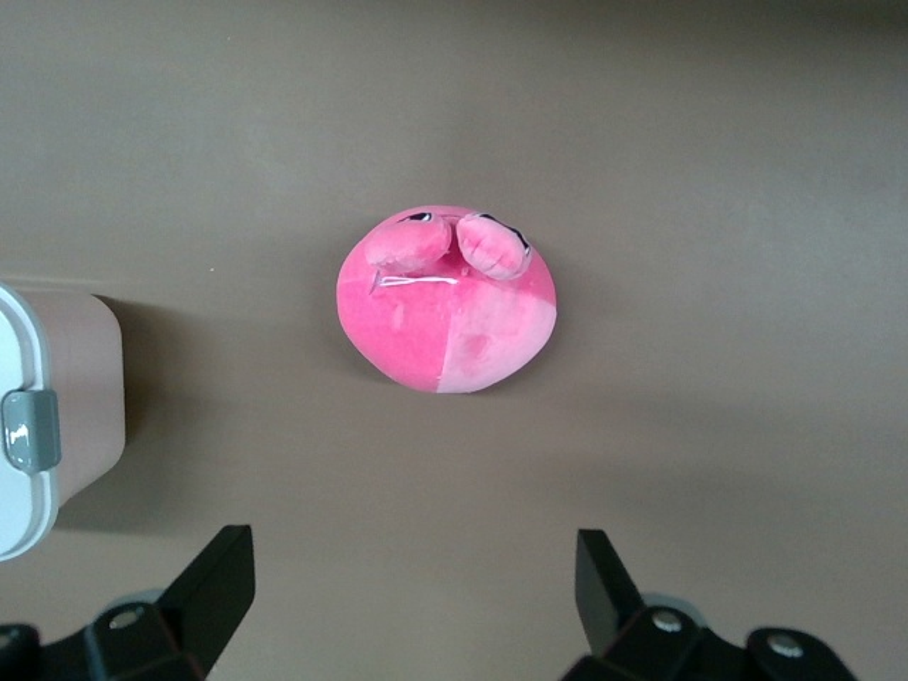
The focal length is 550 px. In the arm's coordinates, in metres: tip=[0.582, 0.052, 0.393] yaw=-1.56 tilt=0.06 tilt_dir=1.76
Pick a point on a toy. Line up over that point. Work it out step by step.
Toy: pixel (447, 298)
Going straight down, the gripper lands at: (459, 374)
Error right in the image ~ -0.007 m
Error up in the image ~ 0.061 m
Image right, in the arm's axes = (cos(yaw), sin(yaw)) = (cos(-1.56), sin(-1.56)) = (0.011, -1.000)
Image up, in the arm's axes = (-sin(yaw), cos(yaw)) = (1.000, 0.011)
Move = error right * image right + error up * image up = -0.007 * (0.011, -1.000) + 0.061 * (1.000, 0.011) = (0.061, 0.008) m
Goal = tip + move = (0.582, 0.052) + (0.061, 0.008) = (0.643, 0.060) m
Length of the move = sqrt(0.061**2 + 0.008**2) = 0.062 m
Already lined up (within 0.02 m)? 0.062 >= 0.02, so no
